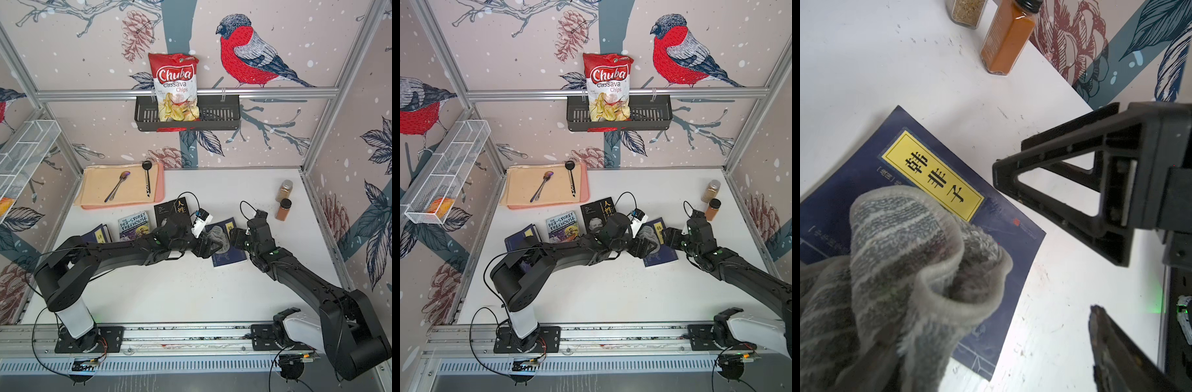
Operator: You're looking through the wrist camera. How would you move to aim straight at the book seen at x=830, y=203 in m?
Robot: Left by 0.13 m, up by 0.01 m.
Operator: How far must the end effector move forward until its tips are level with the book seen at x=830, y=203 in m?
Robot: 0.08 m.
